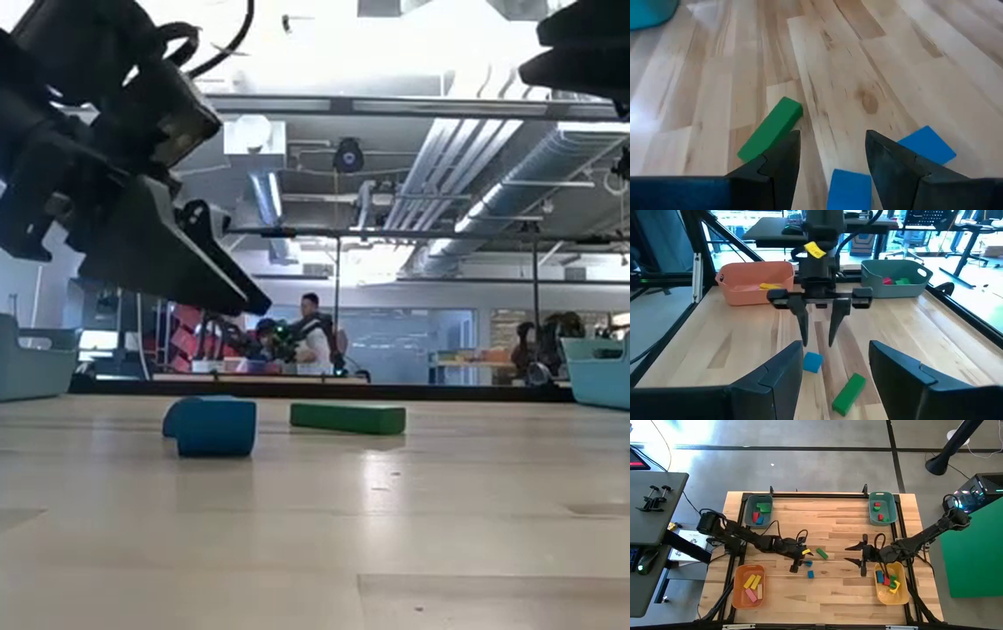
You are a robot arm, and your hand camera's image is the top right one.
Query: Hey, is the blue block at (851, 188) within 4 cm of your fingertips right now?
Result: No
